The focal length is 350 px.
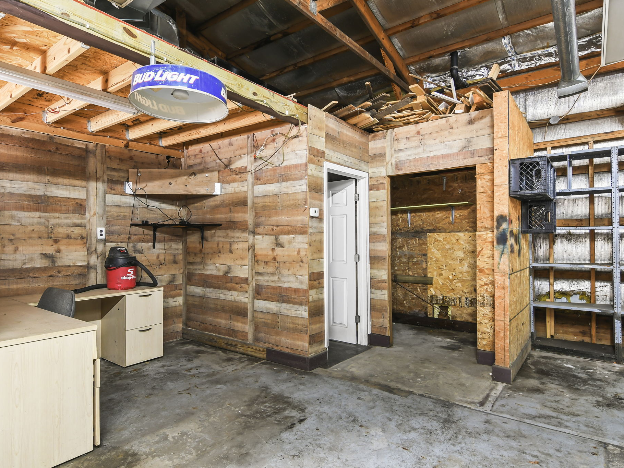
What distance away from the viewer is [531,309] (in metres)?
4.32

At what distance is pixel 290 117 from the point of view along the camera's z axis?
130 inches

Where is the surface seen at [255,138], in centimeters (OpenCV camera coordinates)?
(-63, -108, 398)

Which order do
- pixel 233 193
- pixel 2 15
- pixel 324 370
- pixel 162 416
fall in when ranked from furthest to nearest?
pixel 233 193 → pixel 324 370 → pixel 162 416 → pixel 2 15

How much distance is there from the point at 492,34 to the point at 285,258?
3300mm

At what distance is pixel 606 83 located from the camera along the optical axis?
4306mm

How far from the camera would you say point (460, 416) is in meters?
2.65

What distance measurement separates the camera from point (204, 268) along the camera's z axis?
448cm

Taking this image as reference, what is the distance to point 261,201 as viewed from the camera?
12.8ft

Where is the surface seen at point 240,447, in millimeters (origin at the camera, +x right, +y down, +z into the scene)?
(-453, 1347, 2230)

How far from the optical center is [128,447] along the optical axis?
2230mm

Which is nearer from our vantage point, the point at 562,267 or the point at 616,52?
the point at 616,52

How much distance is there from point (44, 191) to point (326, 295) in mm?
3113

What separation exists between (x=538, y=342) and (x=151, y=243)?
4950 mm

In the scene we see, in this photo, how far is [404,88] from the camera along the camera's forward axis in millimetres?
4644

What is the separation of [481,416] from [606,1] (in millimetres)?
2972

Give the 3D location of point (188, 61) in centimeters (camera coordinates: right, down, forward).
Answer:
(-84, -117, 239)

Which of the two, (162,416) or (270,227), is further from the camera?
(270,227)

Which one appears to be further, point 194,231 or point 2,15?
point 194,231

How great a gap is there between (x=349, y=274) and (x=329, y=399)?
72.0 inches

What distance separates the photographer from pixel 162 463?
206 cm

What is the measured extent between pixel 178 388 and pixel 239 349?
1008 mm

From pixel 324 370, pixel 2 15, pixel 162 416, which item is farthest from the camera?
pixel 324 370
